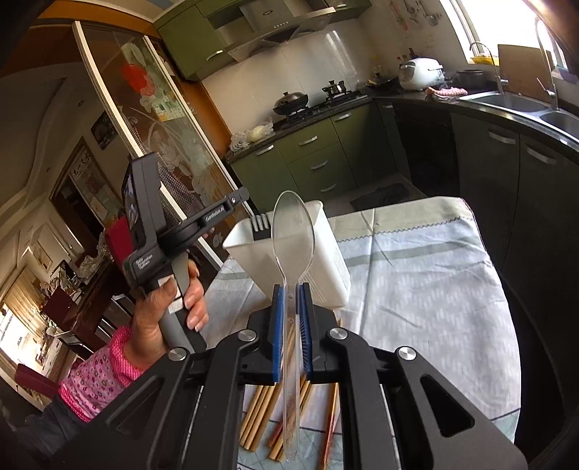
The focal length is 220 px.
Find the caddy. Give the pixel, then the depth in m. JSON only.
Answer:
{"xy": [326, 260], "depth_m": 0.269}

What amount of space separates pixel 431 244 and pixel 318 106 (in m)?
1.783

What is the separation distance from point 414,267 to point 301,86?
6.892 ft

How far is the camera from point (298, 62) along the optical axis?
1633mm

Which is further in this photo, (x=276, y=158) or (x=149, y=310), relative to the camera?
(x=276, y=158)

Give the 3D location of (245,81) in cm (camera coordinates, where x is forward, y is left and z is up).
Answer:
(173.7, 41.1, 152.2)

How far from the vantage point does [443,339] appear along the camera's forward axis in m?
0.208

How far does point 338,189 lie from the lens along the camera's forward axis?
1.858 meters

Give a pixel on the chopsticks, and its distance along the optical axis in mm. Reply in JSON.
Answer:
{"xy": [261, 416], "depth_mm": 233}

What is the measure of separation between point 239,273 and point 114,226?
713 millimetres

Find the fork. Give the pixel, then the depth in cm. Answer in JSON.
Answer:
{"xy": [261, 221], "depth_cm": 32.4}

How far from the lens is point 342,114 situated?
1.479 metres

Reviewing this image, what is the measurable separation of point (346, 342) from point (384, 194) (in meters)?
1.860

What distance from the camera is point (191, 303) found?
0.673 ft

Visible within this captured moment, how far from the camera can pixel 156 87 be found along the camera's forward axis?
997 millimetres

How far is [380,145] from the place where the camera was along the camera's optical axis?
5.275 feet

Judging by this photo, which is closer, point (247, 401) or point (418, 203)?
point (247, 401)

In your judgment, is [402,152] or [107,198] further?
[107,198]

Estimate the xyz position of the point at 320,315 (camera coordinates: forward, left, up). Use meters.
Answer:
(0.091, -0.014, -0.033)

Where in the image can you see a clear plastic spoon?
(293, 231)

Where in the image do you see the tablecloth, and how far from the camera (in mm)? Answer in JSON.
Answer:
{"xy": [416, 282], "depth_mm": 293}

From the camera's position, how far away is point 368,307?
305mm
